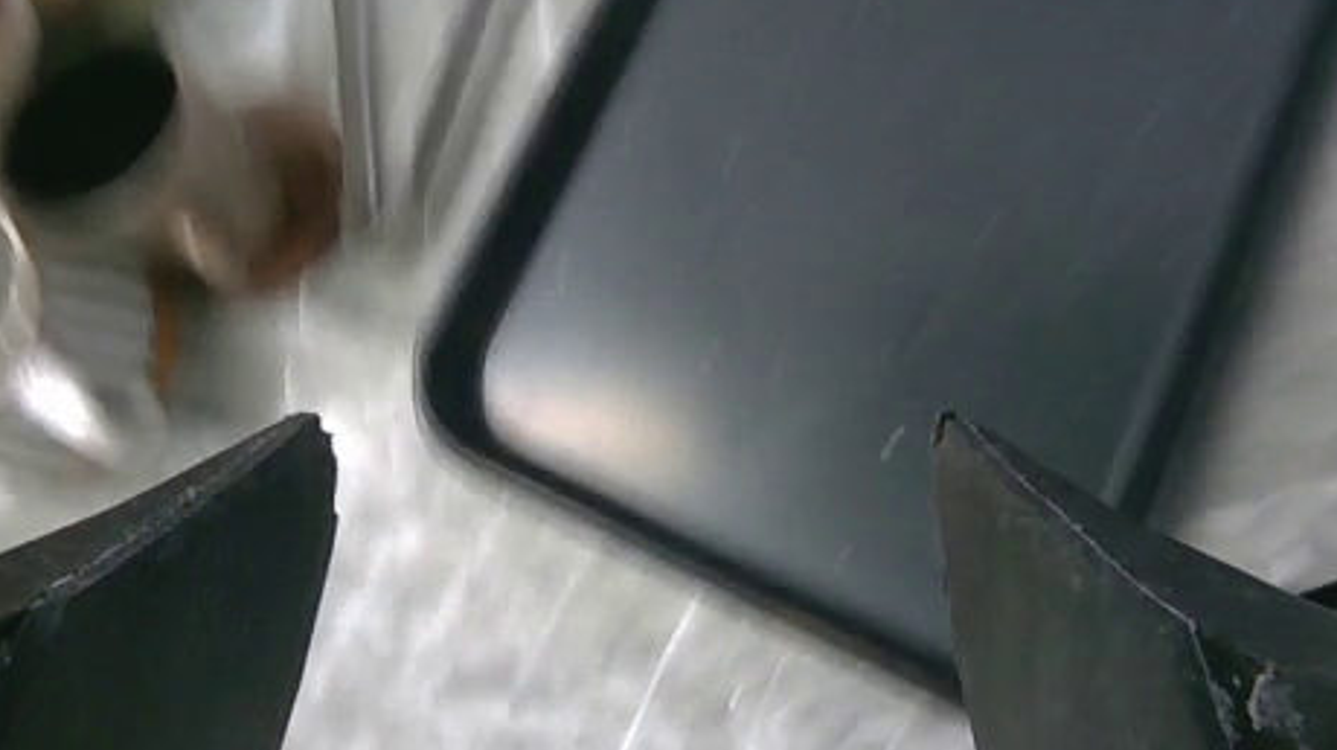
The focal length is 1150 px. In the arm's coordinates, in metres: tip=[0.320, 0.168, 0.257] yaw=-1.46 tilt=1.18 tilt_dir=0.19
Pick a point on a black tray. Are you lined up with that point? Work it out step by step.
Black tray: pixel (800, 222)
Where the gripper would land if lowered vertically: (809, 566)
Offset right in the picture ≈ 0.002 m
Offset up in the picture ≈ 0.117 m
Picture right, in the arm's axes = (cos(yaw), sin(yaw)) = (cos(-1.46), sin(-1.46)) = (0.111, -0.994)
Picture up, in the arm's axes = (-sin(yaw), cos(yaw)) = (0.994, 0.111)
Move = offset right × picture right + offset up × picture up = 0.002 × (0.111, -0.994) + 0.117 × (0.994, 0.111) = (0.117, 0.011) m
Target = tip + move = (0.320, 0.168) + (0.117, 0.011) = (0.437, 0.179) m
Distance to move = √(0.117² + 0.011²) = 0.118 m
Lined up (within 0.02 m)? 0.118 ≥ 0.02, so no
